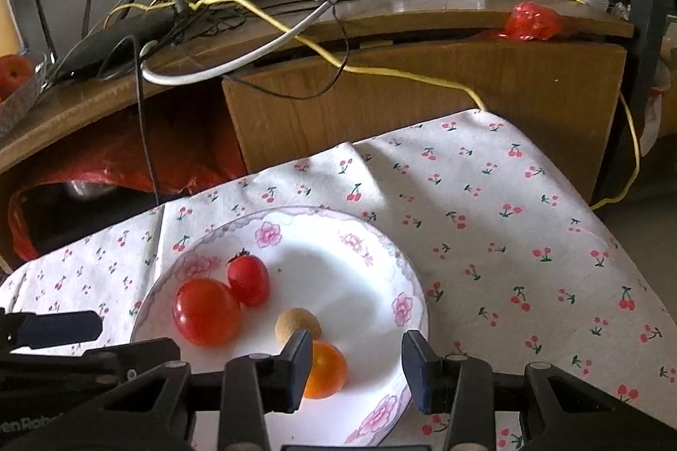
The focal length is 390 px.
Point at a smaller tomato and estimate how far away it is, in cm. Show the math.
Position in the image: (248, 280)
Endpoints: (238, 254), (261, 306)
Apparent size = √((261 - 238)² + (306 - 254)²) = 57 px
Physical size ≈ 3.7 cm
Depth = focal length × physical size / apparent size = 390 × 3.7 / 57 = 25.3 cm
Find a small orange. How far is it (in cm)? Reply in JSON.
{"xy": [325, 370], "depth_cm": 17.9}
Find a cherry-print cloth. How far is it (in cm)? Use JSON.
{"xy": [533, 253], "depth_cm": 24.2}
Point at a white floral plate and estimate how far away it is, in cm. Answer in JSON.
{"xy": [352, 248], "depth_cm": 24.2}
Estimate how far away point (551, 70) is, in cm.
32.5
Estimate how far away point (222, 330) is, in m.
0.212
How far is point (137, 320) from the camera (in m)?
0.215
